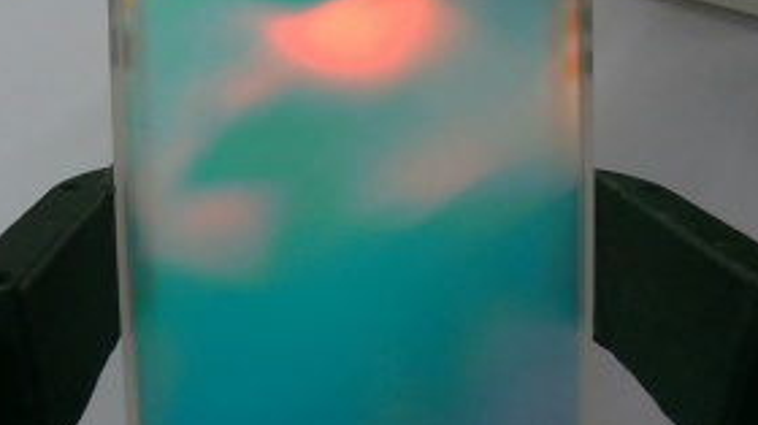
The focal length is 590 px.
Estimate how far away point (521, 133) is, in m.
0.075
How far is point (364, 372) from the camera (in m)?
0.077
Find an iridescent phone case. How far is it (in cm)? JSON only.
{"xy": [347, 74], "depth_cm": 7.4}
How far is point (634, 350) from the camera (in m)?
0.080
